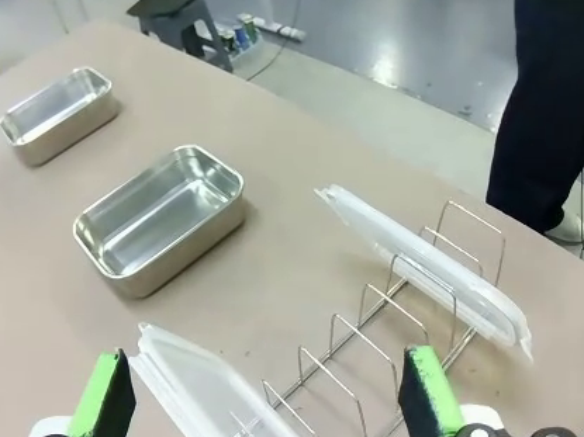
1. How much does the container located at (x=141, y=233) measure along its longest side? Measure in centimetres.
19.4 cm
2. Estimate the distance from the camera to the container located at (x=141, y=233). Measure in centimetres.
61.5 cm
